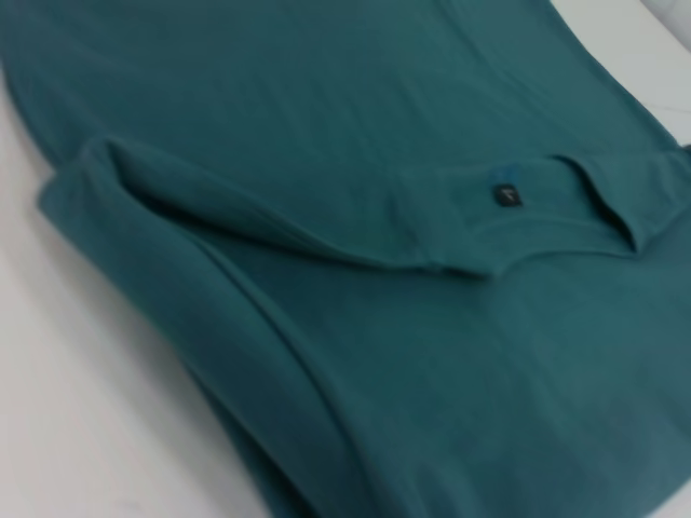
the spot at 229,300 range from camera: 22.9 cm
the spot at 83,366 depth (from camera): 19.8 cm
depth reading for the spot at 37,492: 17.1 cm
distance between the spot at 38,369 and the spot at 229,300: 6.4 cm
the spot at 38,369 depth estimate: 19.1 cm
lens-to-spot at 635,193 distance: 46.0 cm
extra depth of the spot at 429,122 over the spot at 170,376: 18.5 cm
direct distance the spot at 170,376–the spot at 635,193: 37.0 cm
